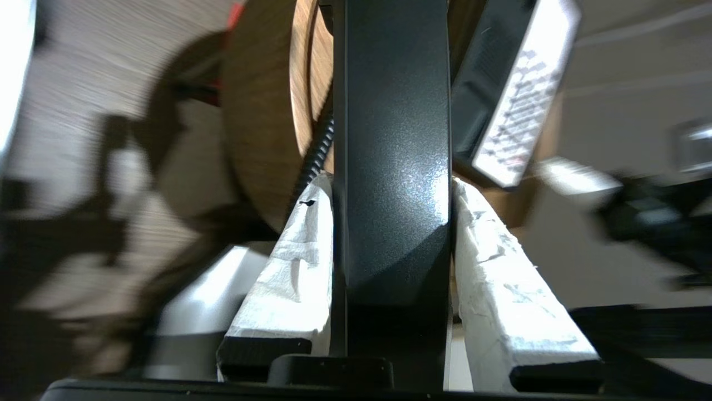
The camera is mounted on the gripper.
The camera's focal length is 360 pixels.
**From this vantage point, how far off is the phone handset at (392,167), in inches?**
3.6 in.

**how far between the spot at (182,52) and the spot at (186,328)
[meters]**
0.507 m.

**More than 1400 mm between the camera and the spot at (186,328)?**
No.

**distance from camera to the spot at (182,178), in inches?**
29.0 in.

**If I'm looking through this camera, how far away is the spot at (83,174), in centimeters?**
63.3 cm.

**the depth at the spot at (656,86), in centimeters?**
86.0 cm.

